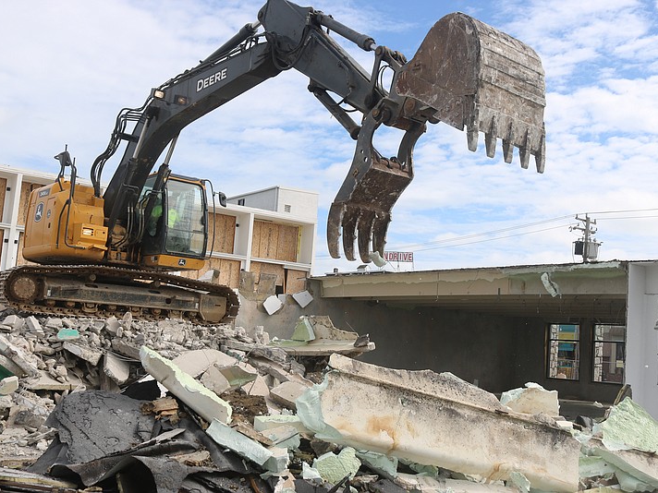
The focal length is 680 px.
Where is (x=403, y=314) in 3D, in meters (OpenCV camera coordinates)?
(2.45, 2.24, 22.48)

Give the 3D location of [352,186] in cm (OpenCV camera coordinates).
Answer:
(21, -53, 596)

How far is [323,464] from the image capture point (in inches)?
197

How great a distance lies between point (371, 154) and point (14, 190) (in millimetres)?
19353

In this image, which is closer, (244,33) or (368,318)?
(244,33)

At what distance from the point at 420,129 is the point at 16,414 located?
199 inches

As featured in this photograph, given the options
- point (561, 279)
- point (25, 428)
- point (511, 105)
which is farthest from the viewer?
point (561, 279)

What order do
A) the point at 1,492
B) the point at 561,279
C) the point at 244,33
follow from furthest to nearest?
the point at 561,279, the point at 244,33, the point at 1,492

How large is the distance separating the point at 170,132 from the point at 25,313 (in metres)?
4.19

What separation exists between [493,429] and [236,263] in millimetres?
21181

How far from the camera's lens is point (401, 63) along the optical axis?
6.16 meters

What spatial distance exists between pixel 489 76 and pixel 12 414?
5.79 meters

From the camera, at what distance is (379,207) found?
619 cm

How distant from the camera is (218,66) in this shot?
9.41 metres

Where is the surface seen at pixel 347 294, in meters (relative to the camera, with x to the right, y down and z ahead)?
(0.55, 1.44, 20.62)

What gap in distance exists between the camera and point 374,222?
6231mm

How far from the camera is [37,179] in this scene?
22.7 m

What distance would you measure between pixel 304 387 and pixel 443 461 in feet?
7.77

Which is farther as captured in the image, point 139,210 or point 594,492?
point 139,210

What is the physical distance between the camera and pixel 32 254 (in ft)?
40.0

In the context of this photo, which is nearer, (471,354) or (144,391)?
(144,391)

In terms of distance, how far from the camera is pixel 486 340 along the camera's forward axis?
24119mm

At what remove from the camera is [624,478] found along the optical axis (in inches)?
227
